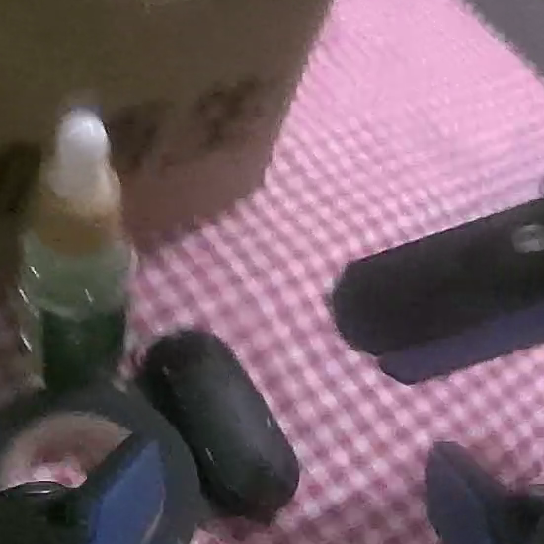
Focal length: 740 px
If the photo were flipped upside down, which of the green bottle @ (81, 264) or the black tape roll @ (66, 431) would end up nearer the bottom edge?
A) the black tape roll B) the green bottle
B)
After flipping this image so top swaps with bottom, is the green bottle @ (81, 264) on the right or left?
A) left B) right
A)
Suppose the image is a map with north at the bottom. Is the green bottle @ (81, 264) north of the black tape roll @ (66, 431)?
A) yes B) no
B)
